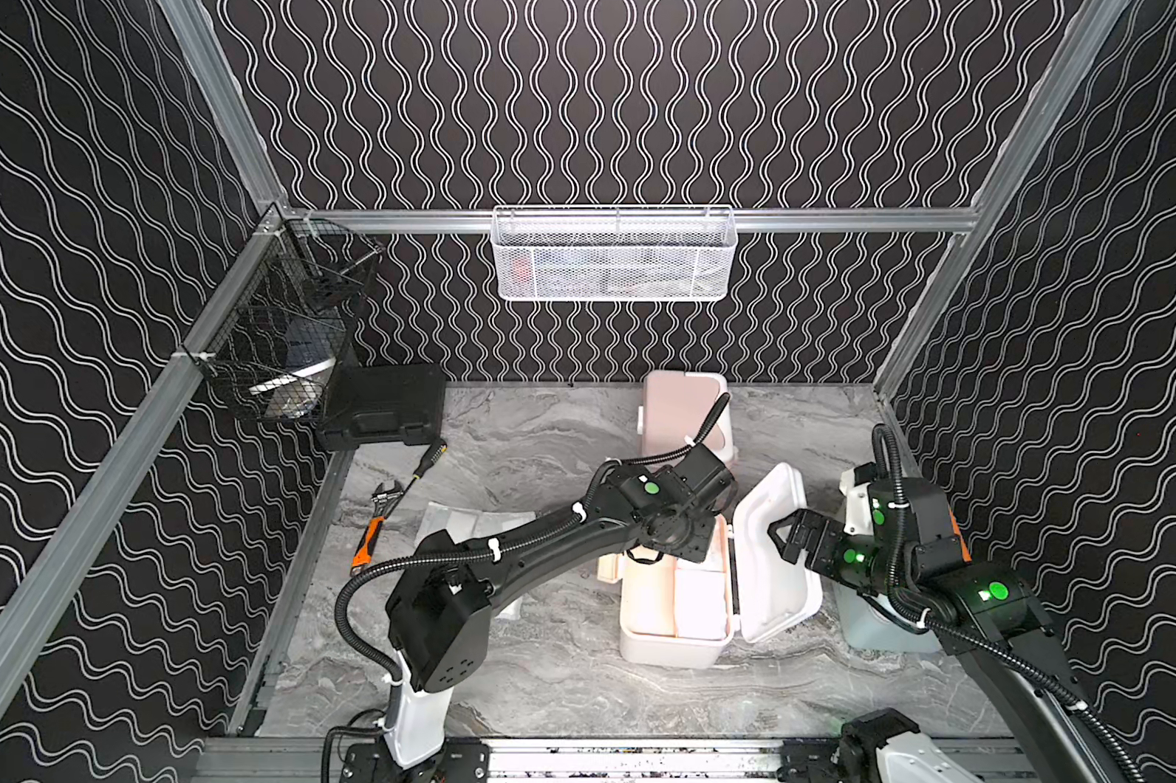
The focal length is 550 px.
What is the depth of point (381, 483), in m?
1.064
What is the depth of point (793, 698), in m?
0.826
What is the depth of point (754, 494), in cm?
83.4
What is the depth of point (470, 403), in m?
1.199
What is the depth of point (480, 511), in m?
1.017
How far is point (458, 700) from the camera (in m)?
0.824
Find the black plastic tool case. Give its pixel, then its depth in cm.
(374, 406), 112.5 cm
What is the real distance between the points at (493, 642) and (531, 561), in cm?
44.1
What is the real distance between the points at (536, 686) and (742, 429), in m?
0.651
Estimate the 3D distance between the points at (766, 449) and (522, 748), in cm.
69.8
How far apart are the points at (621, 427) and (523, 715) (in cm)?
58.1
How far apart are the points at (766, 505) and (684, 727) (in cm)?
34.5
